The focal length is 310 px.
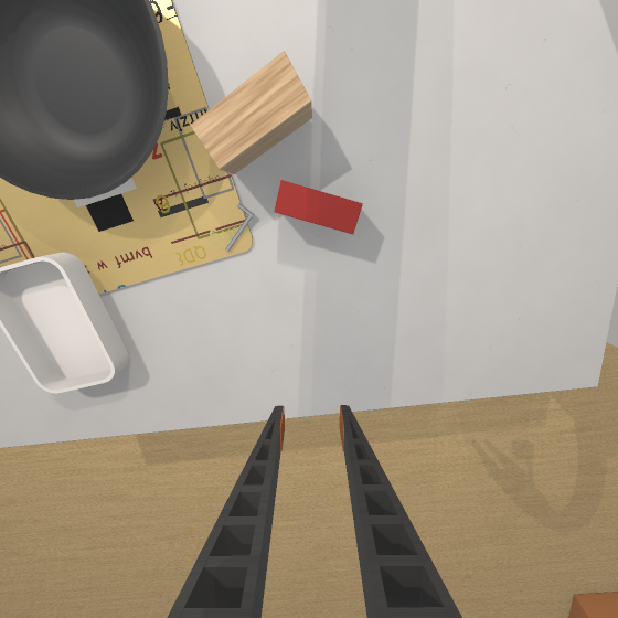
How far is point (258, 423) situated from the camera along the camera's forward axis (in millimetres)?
1446

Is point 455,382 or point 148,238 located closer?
point 148,238

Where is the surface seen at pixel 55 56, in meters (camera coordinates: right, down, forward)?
(-0.179, -0.178, 0.220)

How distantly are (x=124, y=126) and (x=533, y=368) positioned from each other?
413 mm

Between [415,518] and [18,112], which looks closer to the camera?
[18,112]

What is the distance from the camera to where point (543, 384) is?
1.013 ft

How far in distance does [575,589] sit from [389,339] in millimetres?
2637

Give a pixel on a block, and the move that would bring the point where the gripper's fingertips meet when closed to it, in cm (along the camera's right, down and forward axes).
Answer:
(317,206), offset (0.4, -13.0, 5.9)

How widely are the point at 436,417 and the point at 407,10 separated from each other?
1488 millimetres

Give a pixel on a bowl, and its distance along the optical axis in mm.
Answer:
(78, 94), 227 mm

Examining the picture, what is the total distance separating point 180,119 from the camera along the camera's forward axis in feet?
0.771

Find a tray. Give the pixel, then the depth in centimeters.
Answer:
[59,323], 28.9 centimeters

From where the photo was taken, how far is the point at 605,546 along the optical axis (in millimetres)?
1680

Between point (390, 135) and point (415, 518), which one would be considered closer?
point (390, 135)

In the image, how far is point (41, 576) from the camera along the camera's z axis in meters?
1.834

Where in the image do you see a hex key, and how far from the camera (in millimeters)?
(242, 227), 258 millimeters

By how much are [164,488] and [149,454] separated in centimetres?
22.4

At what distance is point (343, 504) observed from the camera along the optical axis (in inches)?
63.29

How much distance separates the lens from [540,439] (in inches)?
57.19

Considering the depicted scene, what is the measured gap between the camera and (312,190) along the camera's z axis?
0.220 metres

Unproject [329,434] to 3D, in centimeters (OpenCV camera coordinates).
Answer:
(9.6, 58.8, 146.1)
